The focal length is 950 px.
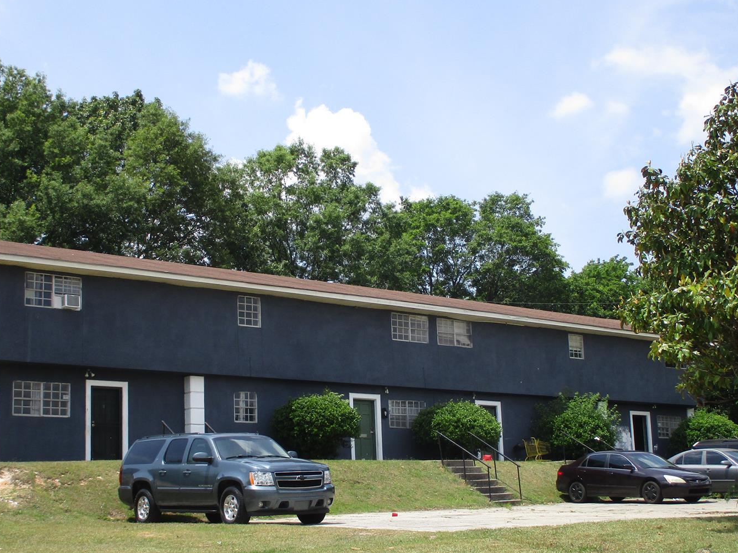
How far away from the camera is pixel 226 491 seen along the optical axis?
647 inches

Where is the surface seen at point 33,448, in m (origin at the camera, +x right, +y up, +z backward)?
(-8.17, -4.20, -22.83)

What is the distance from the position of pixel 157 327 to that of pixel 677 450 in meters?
22.2

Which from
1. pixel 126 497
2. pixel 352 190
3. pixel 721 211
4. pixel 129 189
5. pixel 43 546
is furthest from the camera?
pixel 352 190

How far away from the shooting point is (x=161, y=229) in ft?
147

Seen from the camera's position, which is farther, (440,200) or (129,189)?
(440,200)

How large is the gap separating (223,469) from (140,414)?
30.0 feet

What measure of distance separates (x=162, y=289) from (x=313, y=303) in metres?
5.11

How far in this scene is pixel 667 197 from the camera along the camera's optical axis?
51.8ft

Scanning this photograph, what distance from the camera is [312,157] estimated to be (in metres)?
57.8

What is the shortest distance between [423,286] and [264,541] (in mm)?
47348

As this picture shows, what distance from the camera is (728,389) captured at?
15.9 m

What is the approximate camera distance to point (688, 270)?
15.3 meters

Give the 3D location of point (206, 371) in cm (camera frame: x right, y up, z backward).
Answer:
(-444, -260, -2574)

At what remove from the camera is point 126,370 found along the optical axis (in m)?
24.6

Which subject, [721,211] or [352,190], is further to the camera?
[352,190]

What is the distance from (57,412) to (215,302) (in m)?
5.32

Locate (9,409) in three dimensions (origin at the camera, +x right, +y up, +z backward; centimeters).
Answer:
(-866, -321, -2259)

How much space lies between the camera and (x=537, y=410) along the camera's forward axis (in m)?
34.1

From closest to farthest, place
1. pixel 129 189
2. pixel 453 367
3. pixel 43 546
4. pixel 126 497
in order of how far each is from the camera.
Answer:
pixel 43 546 → pixel 126 497 → pixel 453 367 → pixel 129 189

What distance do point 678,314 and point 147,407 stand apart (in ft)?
50.9

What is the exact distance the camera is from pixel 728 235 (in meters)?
15.4

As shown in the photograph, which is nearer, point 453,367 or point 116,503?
point 116,503
